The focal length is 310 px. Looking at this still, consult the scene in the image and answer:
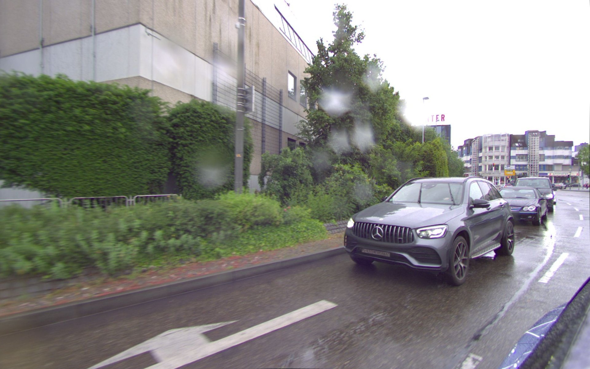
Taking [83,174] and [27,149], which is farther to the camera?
[83,174]

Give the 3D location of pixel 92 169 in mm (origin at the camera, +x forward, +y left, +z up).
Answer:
(8001, 5223, 282)

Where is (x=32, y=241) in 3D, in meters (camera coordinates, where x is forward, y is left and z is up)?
(4.12, 3.49, -0.79)

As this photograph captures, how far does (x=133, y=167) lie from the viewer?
28.7 feet

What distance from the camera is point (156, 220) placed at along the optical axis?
5.09 metres

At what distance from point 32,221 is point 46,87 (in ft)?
15.3

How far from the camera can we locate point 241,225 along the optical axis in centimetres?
629

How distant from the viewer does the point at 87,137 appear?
7894 millimetres

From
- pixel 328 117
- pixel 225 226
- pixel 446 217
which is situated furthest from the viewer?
pixel 328 117

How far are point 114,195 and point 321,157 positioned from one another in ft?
35.9

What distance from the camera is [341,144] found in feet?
62.3

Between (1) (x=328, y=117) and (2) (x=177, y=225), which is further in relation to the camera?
(1) (x=328, y=117)

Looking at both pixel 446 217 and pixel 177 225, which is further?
pixel 177 225

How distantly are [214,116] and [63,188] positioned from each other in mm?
4597

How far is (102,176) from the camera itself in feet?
26.8

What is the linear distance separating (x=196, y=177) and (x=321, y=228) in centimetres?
457

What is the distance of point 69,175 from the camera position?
7.71m

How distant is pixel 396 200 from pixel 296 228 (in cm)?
242

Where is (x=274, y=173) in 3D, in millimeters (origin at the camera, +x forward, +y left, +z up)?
(14512, 766, 329)

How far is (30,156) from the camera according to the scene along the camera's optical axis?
282 inches

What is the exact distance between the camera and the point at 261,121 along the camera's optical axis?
1770cm

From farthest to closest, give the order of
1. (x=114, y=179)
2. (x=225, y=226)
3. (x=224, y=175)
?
(x=224, y=175)
(x=114, y=179)
(x=225, y=226)

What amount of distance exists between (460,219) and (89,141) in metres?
8.62
